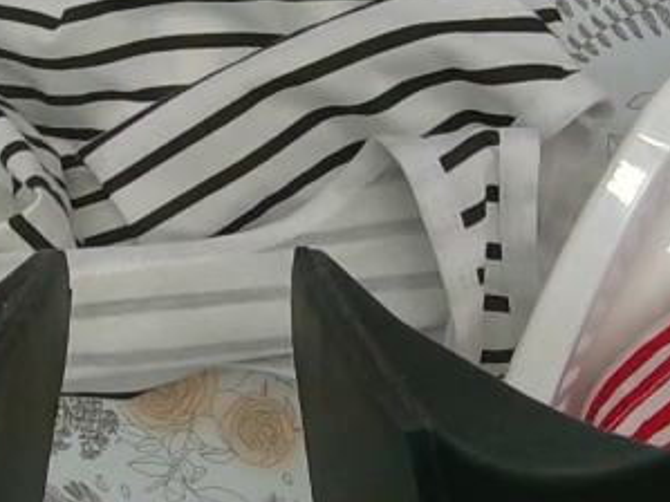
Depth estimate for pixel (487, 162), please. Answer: 10.6 in
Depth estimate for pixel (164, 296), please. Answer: 11.6 in
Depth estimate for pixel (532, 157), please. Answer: 10.5 in
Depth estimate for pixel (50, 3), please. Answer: 12.3 in
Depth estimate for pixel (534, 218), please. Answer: 10.6 in
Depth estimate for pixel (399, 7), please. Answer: 11.1 in
